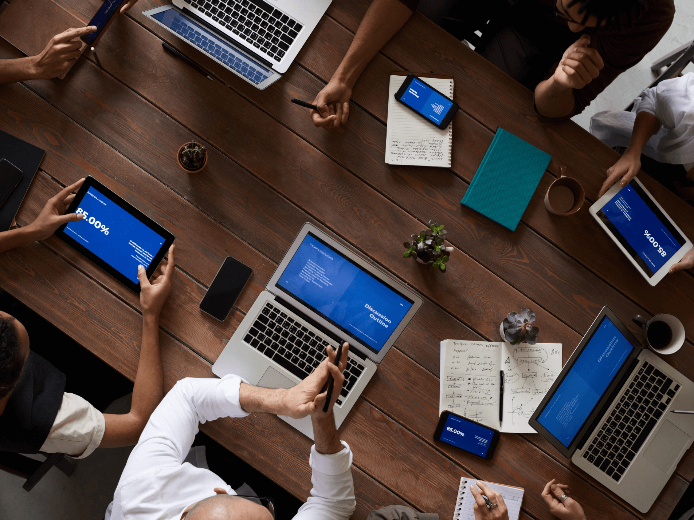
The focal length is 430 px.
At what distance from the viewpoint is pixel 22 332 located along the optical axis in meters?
1.20

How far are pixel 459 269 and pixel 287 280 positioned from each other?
558mm

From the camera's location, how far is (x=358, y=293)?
4.12 feet

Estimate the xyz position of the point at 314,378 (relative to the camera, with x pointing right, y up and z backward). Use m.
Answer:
(-0.09, -0.33, -1.19)

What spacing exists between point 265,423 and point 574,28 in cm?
153

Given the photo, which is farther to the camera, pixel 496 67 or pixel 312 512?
pixel 496 67

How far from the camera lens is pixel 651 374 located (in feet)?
4.58

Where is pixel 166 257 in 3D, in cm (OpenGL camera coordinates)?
(-57, 1, -134)

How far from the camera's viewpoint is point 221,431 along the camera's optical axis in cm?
129

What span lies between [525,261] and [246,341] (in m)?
0.93

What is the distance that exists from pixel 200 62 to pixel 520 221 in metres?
1.18

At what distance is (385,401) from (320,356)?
0.83 feet

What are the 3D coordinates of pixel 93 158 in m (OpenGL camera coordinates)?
(-0.82, 0.33, -1.36)

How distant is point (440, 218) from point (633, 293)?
0.69 metres

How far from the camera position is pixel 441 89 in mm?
1429

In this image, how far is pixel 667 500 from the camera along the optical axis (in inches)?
53.8

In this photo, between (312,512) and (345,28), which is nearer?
(312,512)

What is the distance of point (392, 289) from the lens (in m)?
1.24

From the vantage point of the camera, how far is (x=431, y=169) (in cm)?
142

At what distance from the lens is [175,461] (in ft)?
4.05
